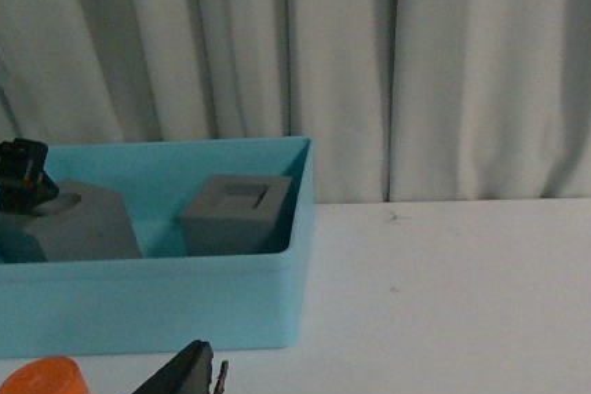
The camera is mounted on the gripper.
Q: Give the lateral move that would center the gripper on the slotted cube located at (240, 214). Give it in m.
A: left: 0.127 meters
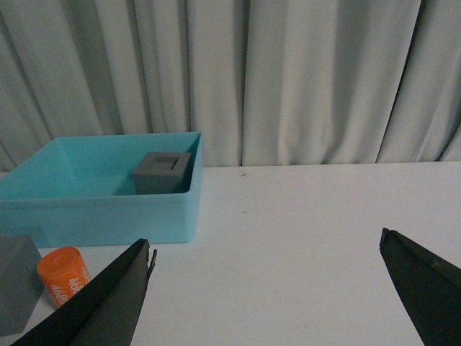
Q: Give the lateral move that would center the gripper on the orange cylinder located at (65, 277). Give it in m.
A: left: 0.200 meters
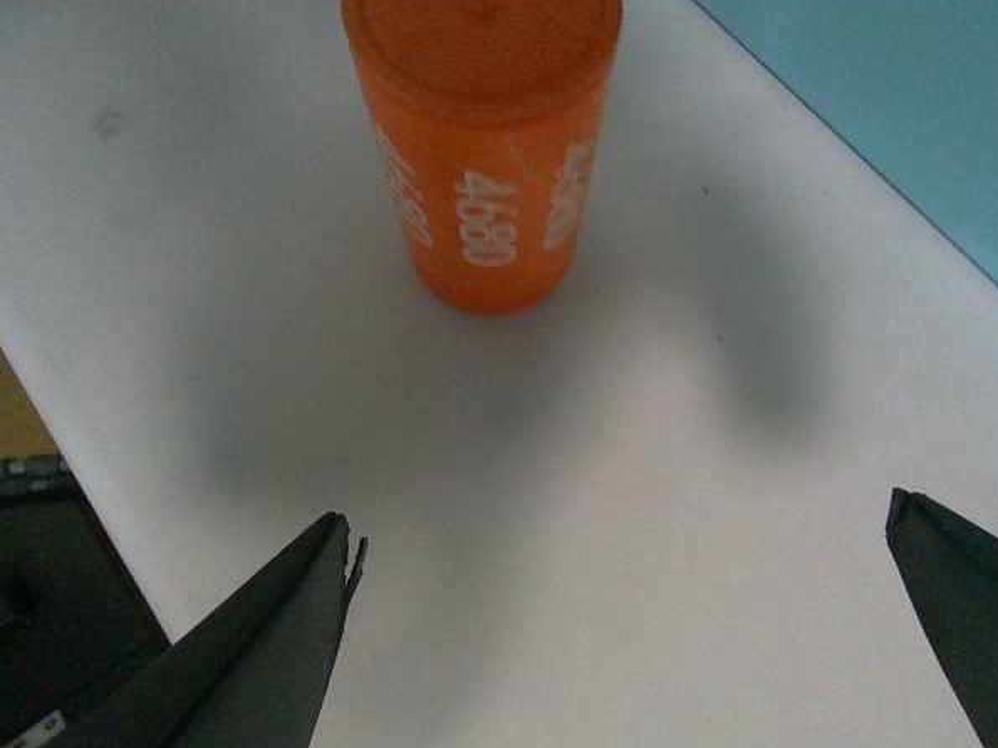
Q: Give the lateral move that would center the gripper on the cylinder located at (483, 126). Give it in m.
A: left: 0.017 meters
